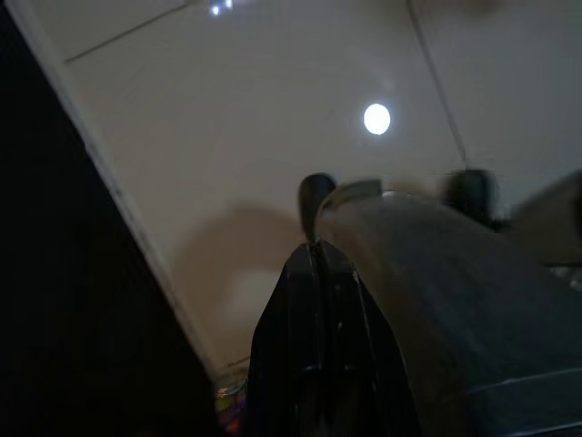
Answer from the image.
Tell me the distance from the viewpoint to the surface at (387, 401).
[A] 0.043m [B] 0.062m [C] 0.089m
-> [B] 0.062m
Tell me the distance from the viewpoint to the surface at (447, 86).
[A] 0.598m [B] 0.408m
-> [A] 0.598m
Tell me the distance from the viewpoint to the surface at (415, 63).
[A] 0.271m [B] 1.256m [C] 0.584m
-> [C] 0.584m
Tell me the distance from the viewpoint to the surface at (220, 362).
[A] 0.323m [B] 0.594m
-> [B] 0.594m
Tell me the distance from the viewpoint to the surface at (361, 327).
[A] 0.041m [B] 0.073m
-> [B] 0.073m
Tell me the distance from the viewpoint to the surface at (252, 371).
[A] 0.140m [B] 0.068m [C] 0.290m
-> [B] 0.068m
